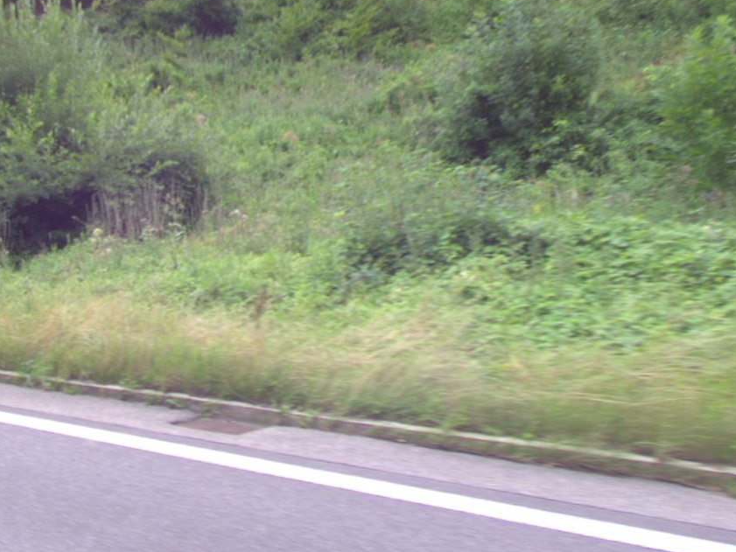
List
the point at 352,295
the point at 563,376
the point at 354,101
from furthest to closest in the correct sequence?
1. the point at 354,101
2. the point at 352,295
3. the point at 563,376

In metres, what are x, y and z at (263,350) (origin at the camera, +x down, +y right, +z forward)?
(0.70, -1.00, 8.43)

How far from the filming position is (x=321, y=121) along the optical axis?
3346 cm

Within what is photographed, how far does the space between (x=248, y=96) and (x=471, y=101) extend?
16733 millimetres

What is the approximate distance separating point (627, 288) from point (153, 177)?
43.4 feet

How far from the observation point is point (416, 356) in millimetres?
8041

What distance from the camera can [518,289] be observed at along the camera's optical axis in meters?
10.7

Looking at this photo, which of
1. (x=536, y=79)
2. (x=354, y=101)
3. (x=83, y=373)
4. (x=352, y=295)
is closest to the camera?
(x=83, y=373)

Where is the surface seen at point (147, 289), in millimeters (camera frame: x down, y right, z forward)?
(205, -3376, 13156)

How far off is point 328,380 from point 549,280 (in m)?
3.30

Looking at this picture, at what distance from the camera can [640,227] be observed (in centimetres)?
1197

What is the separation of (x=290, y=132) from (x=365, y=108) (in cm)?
294

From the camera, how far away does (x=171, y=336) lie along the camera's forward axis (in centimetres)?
928

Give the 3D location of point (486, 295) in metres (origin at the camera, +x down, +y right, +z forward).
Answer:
(0.20, 1.26, 10.20)

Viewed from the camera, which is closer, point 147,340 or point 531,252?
point 147,340

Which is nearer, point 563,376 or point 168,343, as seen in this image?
point 563,376

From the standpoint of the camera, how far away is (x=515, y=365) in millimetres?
7736

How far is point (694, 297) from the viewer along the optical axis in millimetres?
9194

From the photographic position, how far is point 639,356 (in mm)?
7371

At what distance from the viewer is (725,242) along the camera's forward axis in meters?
11.5

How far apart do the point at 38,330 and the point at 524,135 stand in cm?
1819

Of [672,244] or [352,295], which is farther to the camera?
[352,295]

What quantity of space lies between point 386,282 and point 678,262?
3.25 metres
